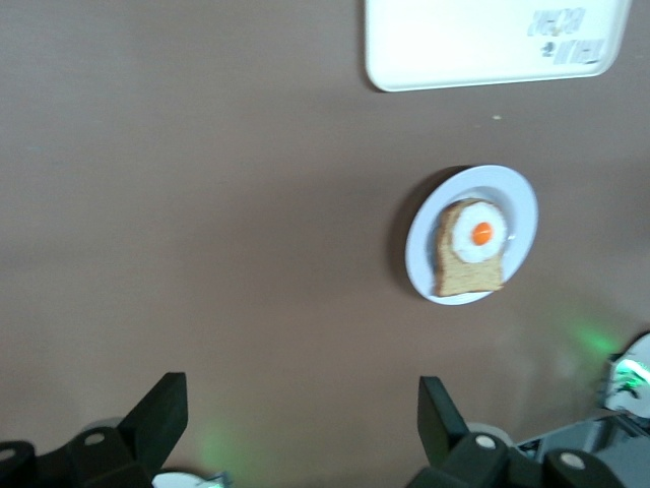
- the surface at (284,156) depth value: 479 mm
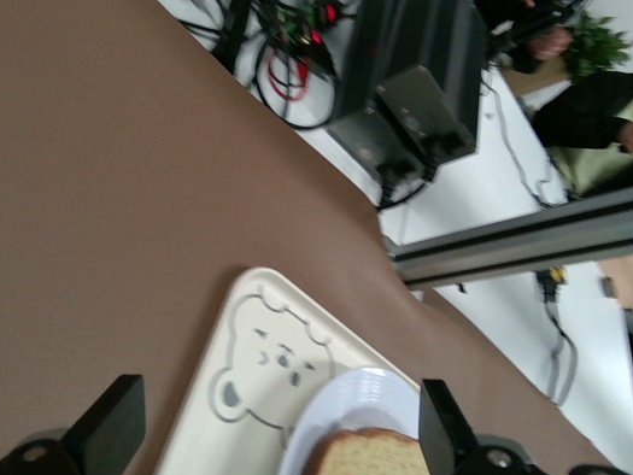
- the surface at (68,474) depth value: 101 mm
